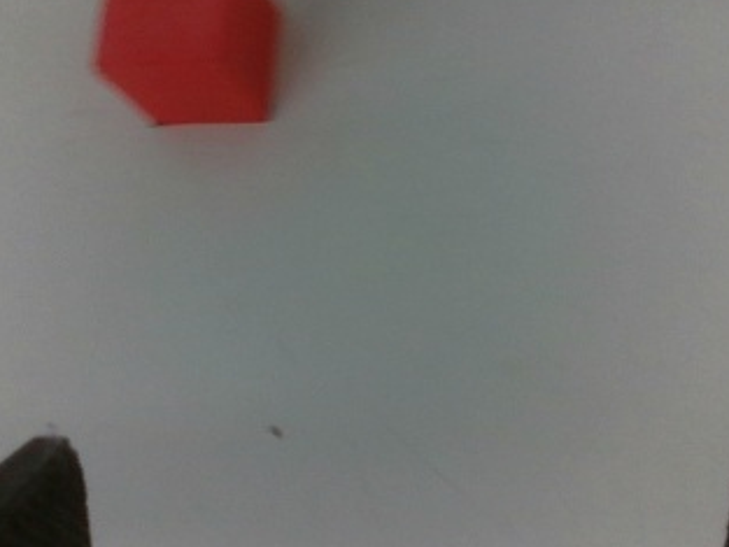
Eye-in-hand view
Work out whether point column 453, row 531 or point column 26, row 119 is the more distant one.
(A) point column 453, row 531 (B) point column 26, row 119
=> (B)
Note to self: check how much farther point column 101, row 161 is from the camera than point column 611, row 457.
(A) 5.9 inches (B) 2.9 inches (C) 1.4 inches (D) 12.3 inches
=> (B)
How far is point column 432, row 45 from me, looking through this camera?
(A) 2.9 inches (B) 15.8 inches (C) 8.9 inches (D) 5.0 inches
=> (B)
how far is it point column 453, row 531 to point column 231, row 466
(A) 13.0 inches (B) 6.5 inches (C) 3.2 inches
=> (C)
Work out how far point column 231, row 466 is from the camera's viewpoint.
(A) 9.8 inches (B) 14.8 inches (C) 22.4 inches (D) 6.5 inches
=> (B)
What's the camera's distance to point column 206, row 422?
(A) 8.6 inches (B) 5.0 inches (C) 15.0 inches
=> (C)
